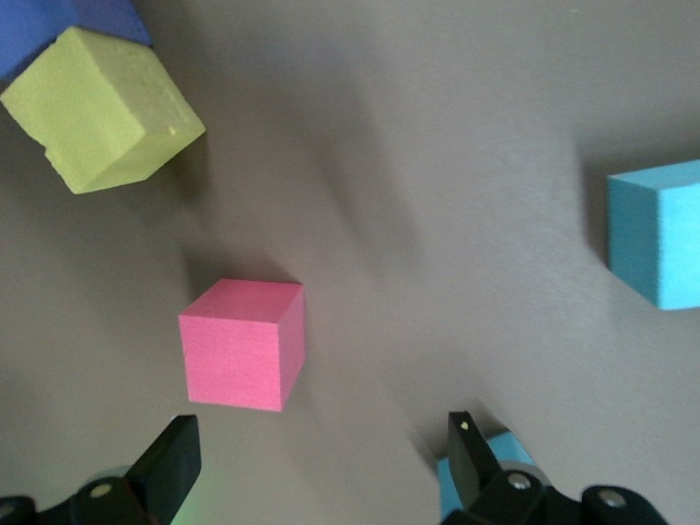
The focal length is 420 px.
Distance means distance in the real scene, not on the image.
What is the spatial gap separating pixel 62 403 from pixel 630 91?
46.5 cm

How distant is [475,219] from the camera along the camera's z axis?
0.839 feet

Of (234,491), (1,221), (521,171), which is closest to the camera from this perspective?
(521,171)

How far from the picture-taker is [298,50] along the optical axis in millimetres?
240

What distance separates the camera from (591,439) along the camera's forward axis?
0.949 ft

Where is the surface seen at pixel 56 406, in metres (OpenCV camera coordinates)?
(-0.253, 0.121, 0.357)

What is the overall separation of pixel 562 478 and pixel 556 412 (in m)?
0.056

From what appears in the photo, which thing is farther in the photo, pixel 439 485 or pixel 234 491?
pixel 234 491

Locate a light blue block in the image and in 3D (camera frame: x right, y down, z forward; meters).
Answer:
(657, 230), at (0.140, -0.016, 0.192)

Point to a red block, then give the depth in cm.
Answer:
(241, 345), 24.1 cm

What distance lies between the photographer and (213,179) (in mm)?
273

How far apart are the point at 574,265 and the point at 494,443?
0.135 metres

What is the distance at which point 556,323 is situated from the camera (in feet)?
0.879

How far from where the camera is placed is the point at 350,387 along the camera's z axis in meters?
0.306

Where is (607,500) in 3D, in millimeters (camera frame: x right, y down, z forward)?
(57, 53, 94)

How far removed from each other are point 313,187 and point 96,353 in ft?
0.738

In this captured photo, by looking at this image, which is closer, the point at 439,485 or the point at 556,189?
the point at 556,189

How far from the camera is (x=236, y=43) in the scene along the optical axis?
0.798 ft

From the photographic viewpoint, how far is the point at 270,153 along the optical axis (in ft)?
0.858
